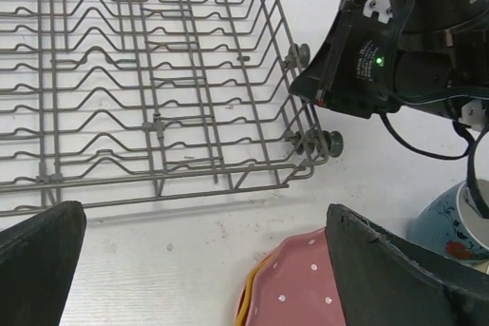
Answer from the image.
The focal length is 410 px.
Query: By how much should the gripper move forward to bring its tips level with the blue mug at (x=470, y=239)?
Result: Around 11.6 cm to go.
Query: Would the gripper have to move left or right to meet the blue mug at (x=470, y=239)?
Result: Right, judging by the image.
